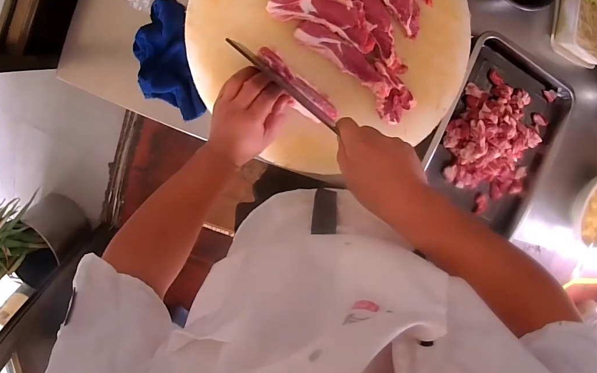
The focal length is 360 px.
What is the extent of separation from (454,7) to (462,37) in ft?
0.177

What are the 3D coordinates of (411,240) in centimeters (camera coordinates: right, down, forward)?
(12.2, 6.2, 37.5)

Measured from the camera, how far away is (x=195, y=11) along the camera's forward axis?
0.481 meters

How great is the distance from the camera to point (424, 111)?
550mm

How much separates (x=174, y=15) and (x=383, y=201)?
0.440 m

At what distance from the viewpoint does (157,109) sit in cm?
58.1

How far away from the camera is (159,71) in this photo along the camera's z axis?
21.15 inches

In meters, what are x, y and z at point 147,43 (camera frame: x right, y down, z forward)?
(-0.265, -0.231, 0.529)

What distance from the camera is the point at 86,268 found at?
0.310 meters

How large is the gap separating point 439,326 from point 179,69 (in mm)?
515

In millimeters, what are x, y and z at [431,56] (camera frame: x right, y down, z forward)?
(217, -210, 521)

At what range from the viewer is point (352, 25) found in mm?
483

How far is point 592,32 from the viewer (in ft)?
1.796

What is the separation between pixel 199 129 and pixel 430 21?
0.433m

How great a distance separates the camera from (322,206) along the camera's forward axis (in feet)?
1.613

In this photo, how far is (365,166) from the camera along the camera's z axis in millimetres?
393
